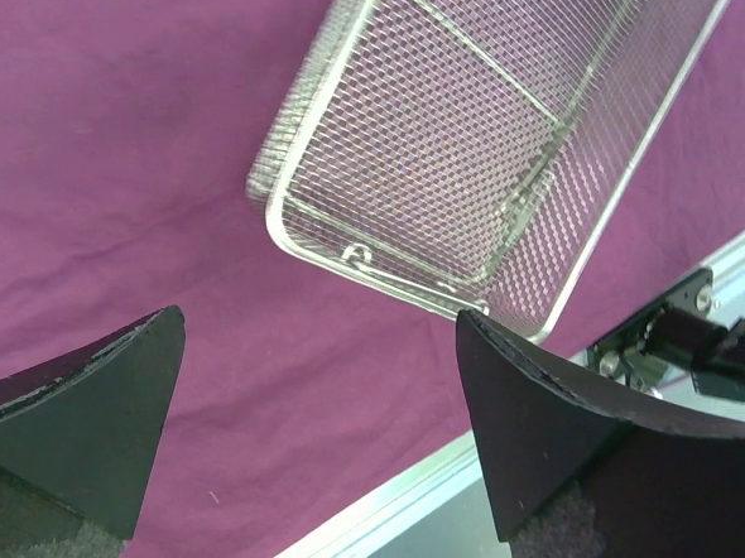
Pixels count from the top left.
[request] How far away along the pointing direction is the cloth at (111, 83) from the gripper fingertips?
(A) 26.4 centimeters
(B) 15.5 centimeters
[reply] (B)
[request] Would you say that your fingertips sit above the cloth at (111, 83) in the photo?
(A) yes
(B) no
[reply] (B)
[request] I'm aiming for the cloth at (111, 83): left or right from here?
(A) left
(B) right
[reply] (A)
